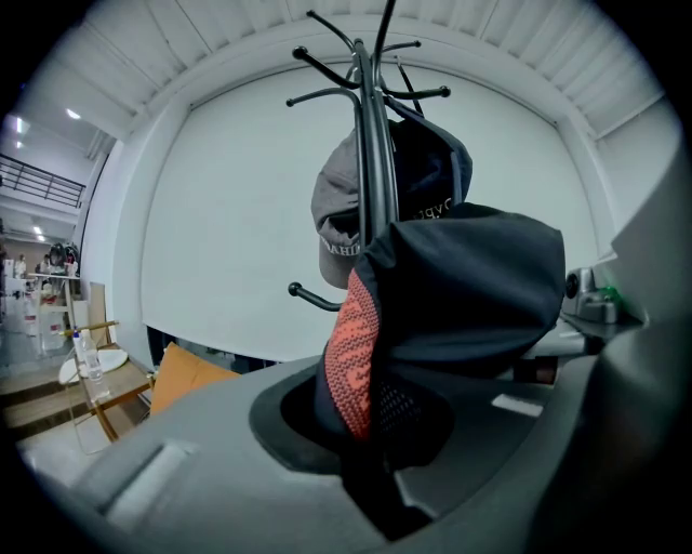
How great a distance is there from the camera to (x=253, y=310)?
0.574m

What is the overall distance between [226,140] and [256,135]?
23.4 cm

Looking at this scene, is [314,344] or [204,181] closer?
[314,344]

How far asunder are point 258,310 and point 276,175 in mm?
561

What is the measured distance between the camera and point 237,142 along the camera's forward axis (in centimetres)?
64.7

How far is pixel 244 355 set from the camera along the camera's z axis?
567 mm

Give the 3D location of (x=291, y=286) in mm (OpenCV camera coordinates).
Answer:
(-79, 18, 230)

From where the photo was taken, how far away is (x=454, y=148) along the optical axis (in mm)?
129

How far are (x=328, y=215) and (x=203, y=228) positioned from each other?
2.582ft

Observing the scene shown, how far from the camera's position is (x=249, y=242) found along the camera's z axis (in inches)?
23.39

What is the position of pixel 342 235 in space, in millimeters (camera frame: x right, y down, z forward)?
(-5, -51, 215)

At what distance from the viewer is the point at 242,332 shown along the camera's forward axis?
57.2cm

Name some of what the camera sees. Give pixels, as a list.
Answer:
- garment (464, 291)

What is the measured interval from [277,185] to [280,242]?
0.840 ft

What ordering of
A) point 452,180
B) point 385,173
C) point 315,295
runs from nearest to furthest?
point 452,180, point 385,173, point 315,295

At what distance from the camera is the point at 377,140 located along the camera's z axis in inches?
6.46

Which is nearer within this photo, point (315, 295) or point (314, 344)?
point (315, 295)

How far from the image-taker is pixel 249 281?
1.911ft
